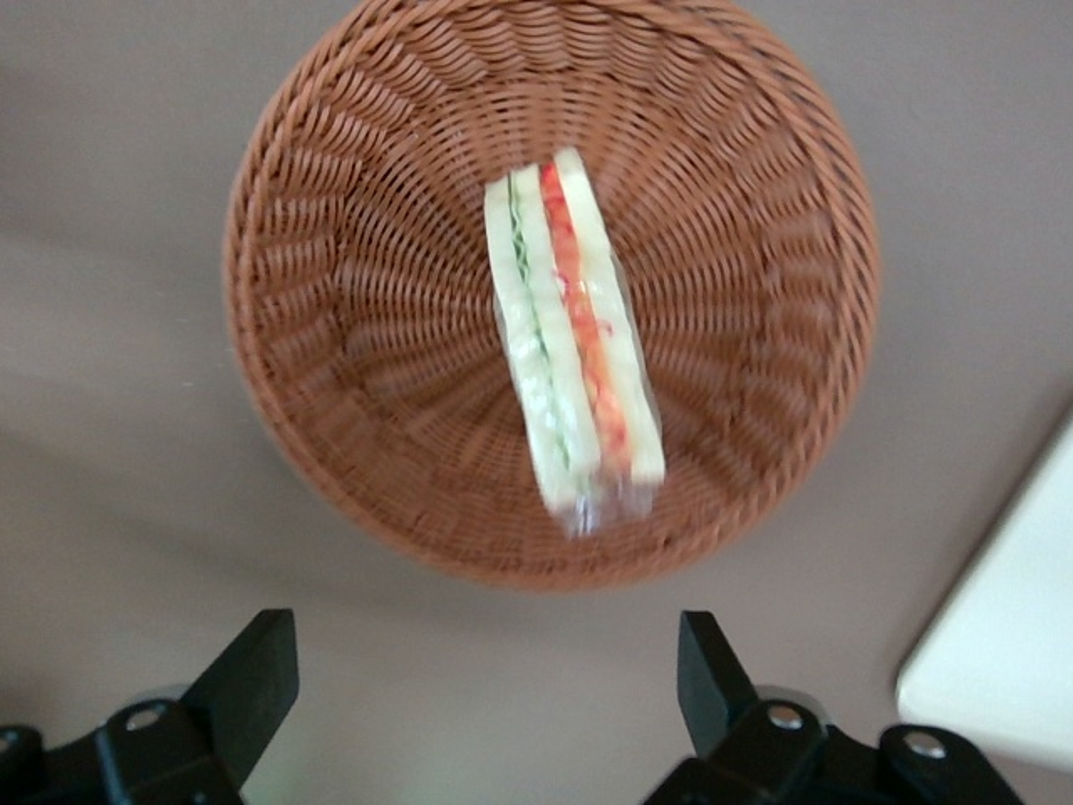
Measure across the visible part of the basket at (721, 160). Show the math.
Actual size ~ 28.6 cm
Opposite edges: (227, 295), (876, 295)
Size in the image = 876 - 227 = 649 px
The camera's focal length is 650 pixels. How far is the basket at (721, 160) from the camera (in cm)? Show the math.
Distance = focal length * actual size / size in the image = 650 * 28.6 / 649 = 28.6 cm
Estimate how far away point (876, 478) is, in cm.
37.5
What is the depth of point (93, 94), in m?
0.310
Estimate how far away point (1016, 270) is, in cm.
32.5
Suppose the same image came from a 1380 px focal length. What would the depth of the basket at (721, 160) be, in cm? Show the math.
Distance = focal length * actual size / size in the image = 1380 * 28.6 / 649 = 60.8 cm
